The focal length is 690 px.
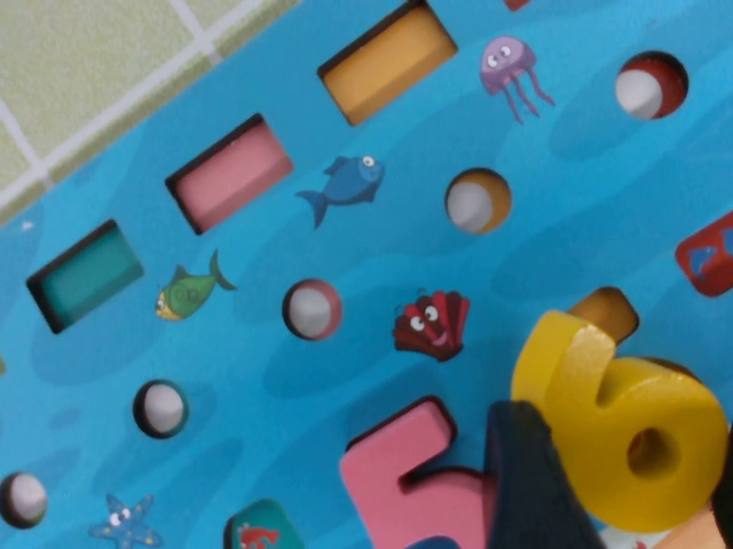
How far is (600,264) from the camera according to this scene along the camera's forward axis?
4.88 inches

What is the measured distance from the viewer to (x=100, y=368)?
5.61 inches

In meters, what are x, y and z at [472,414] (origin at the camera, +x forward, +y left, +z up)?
(0.128, -0.019, -0.025)

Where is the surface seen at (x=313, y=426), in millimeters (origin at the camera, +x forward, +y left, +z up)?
(134, 11, -28)

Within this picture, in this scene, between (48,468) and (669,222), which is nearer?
(669,222)

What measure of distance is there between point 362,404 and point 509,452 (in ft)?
0.139

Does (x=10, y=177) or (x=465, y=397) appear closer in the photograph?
(x=465, y=397)

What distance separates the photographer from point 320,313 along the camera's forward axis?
0.136m

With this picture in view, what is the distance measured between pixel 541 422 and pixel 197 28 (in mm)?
103

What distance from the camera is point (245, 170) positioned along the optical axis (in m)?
0.140

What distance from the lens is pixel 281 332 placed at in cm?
13.5

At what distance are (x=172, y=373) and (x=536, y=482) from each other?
0.080 m

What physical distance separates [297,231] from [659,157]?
0.066 m

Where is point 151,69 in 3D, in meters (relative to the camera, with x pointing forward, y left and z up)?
(0.145, 0.045, 0.044)

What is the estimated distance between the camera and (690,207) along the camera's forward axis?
0.398ft

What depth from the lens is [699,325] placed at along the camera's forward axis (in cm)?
12.1

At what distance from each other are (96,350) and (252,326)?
0.110ft

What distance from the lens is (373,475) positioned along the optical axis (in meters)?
0.125

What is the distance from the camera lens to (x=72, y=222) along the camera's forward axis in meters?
0.143
